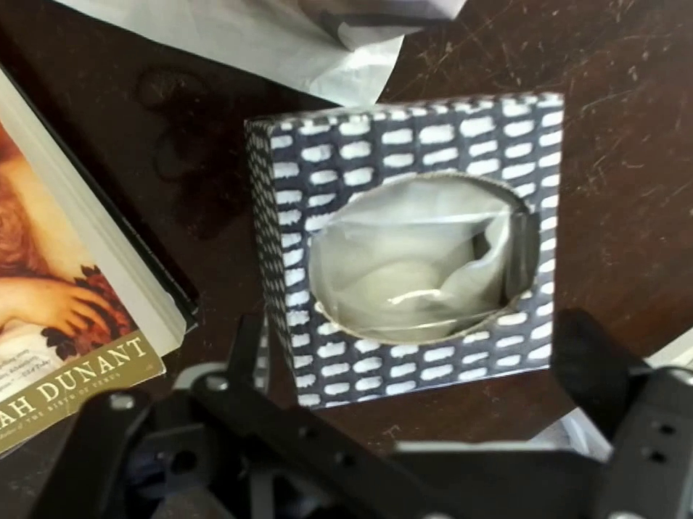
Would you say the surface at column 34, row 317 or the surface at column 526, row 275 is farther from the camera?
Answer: The surface at column 34, row 317
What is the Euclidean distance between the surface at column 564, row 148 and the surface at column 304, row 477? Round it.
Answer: About 33 centimeters
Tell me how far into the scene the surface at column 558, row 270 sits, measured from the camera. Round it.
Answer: About 39 centimeters
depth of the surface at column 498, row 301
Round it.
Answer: About 22 centimeters
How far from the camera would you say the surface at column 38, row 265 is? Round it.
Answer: About 24 centimeters
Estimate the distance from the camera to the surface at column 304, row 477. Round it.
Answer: About 8 centimeters
